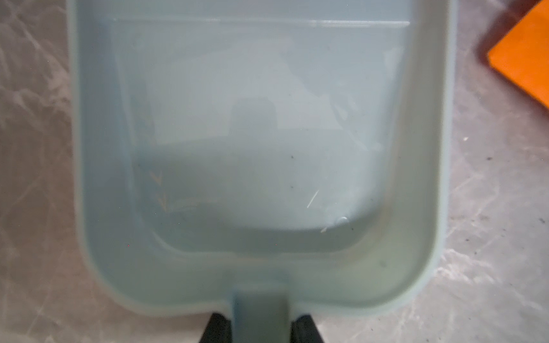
> What's the camera depth reading for the pale blue-grey plastic dustpan at (x=260, y=115)?
8.7 centimeters
> Depth to the spot at pixel (x=304, y=312), please.
8.2 centimeters
> Does the spot at pixel (x=338, y=314) fall at a range of less than 12 centimeters from the camera? Answer yes or no.
Yes
> From where this photo was taken, how far away is the spot at pixel (x=109, y=340)?
9.9 centimeters
> What's the depth to the spot at pixel (x=485, y=9)?
8.8 centimeters
> The spot at pixel (x=420, y=0) is how far from the camera?
8.4 centimeters
